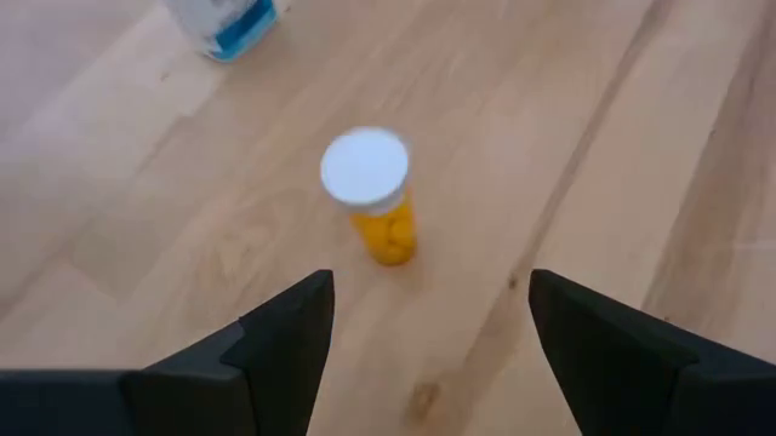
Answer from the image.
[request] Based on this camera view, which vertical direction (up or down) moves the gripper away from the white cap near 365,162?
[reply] Down.
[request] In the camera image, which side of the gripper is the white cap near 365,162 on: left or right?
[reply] Left.
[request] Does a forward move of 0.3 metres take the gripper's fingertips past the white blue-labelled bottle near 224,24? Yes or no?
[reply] Yes.
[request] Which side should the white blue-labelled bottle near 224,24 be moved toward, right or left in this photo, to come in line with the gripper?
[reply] Right.
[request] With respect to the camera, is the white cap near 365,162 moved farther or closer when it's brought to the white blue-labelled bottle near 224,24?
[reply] Farther.
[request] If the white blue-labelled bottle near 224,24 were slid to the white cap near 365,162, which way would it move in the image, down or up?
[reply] Down.
